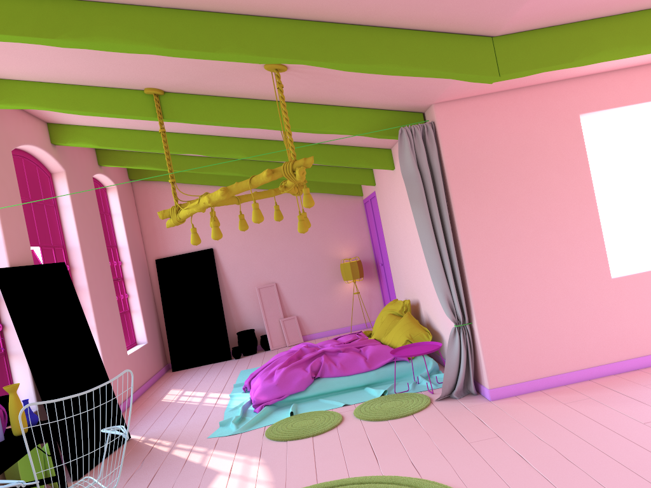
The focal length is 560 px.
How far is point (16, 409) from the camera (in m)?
4.271
